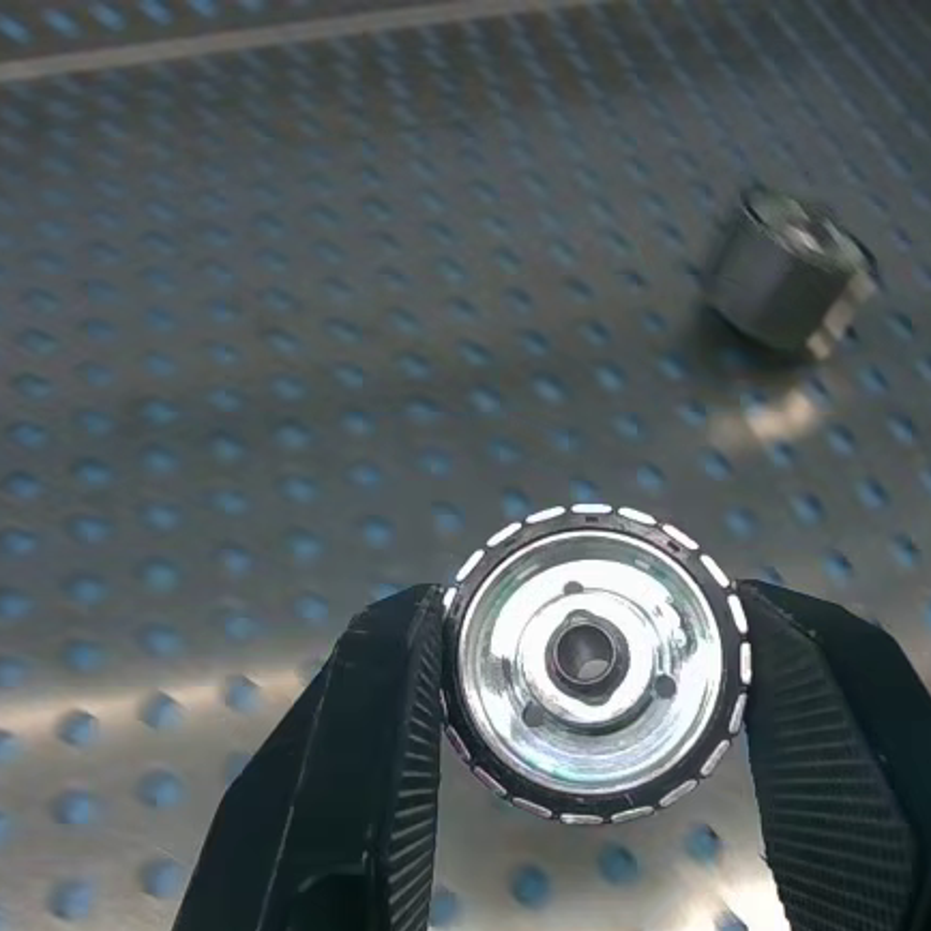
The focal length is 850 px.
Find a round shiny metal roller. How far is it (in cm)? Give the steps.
Pixel: (597, 676)
Endpoints: (597, 505), (597, 822)
Size in pixels = 822 - 505 = 317 px
True size ≈ 3.6 cm
Depth = focal length · true size / size in pixels = 850 · 3.6 / 317 = 9.7 cm
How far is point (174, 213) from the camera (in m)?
0.267
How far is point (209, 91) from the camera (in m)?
0.299
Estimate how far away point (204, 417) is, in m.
0.221
